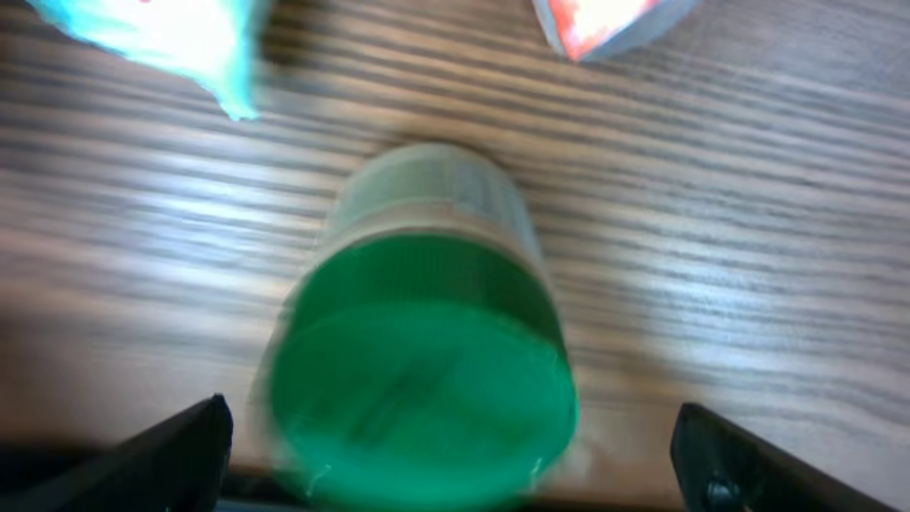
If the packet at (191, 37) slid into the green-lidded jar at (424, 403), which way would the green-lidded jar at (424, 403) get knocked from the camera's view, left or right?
right
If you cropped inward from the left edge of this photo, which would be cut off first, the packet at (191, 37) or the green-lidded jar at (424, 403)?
the packet
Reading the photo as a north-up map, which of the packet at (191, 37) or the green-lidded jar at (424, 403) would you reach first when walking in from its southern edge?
the green-lidded jar
